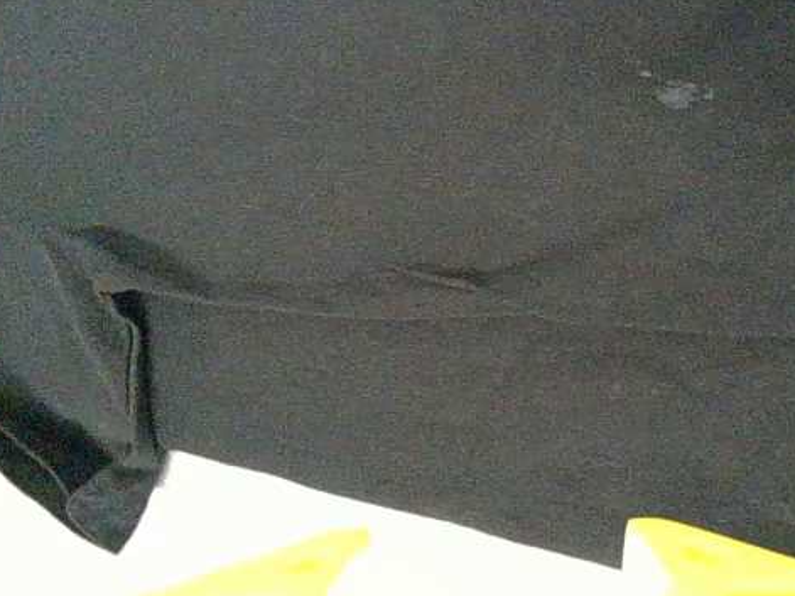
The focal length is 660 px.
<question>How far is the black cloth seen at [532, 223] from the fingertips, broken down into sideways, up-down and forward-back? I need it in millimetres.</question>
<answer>11 right, 11 up and 115 forward</answer>
